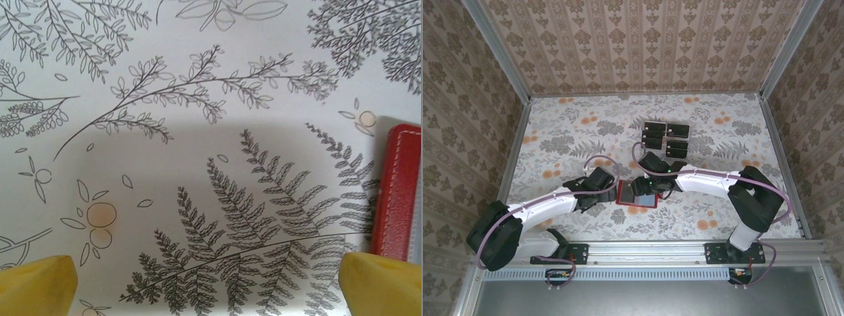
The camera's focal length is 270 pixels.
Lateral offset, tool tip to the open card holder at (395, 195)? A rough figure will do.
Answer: 8 cm to the right
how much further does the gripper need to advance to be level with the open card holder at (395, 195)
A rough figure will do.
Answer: 3 cm
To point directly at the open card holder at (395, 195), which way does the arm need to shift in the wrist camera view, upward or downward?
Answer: Up
